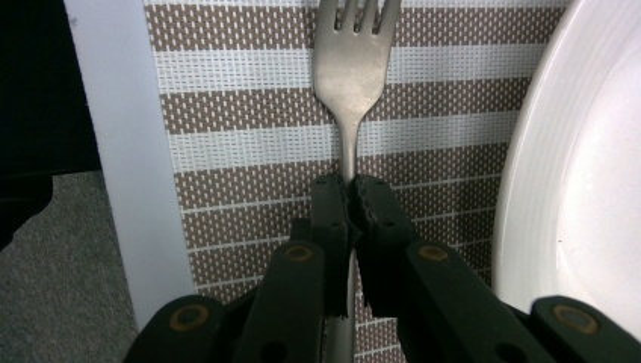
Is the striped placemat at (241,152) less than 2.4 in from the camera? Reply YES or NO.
NO.
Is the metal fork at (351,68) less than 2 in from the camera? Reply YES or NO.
NO.
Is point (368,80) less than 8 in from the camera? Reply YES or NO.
YES.
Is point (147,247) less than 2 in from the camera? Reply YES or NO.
NO.
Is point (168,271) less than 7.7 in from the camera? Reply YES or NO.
YES.
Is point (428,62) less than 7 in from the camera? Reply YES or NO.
YES.
